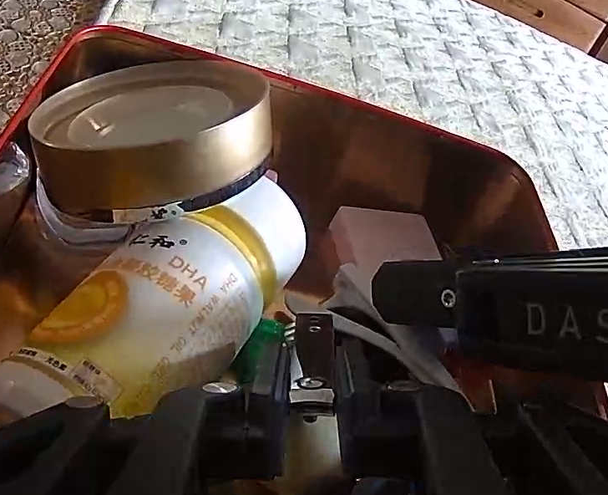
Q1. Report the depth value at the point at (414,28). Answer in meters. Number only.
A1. 0.459

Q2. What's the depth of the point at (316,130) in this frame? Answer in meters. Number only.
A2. 0.232

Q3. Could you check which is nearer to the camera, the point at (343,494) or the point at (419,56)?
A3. point at (343,494)

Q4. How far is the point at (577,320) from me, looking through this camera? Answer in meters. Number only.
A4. 0.092

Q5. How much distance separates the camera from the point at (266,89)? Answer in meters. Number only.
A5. 0.182

